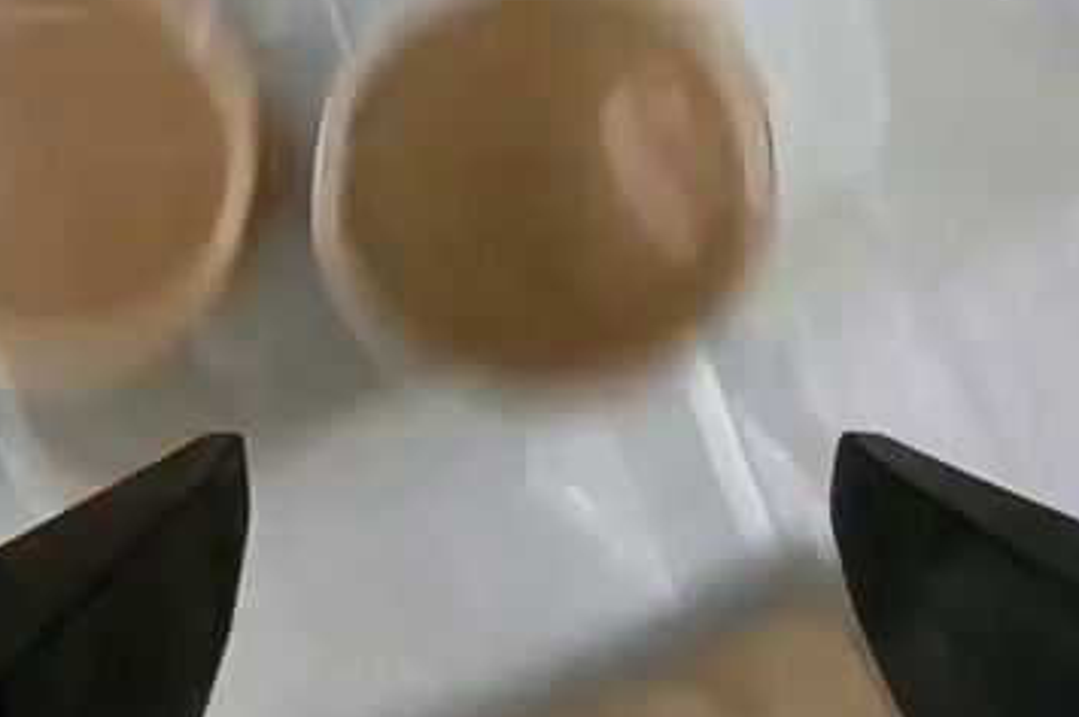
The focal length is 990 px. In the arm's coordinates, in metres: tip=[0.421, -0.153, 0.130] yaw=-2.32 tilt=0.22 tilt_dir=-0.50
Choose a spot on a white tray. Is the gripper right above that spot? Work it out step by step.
White tray: pixel (484, 533)
Going straight down, the gripper lands at: (532, 316)
Gap right in the picture ≈ -0.011 m
Gap up in the picture ≈ -0.055 m
Picture right, in the arm's axes = (cos(yaw), sin(yaw)) = (cos(-2.32), sin(-2.32)) = (-0.681, -0.732)
Picture up, in the arm's axes = (-sin(yaw), cos(yaw)) = (0.732, -0.681)
Move = gap right · picture right + gap up · picture up = -0.011 · (-0.681, -0.732) + (-0.055) · (0.732, -0.681) = (-0.033, 0.046) m
Target = tip + move = (0.421, -0.153) + (-0.033, 0.046) = (0.388, -0.107) m
Distance to move = √((-0.033)² + 0.046²) = 0.057 m
Lined up (within 0.02 m)? 0.057 ≥ 0.02, so no
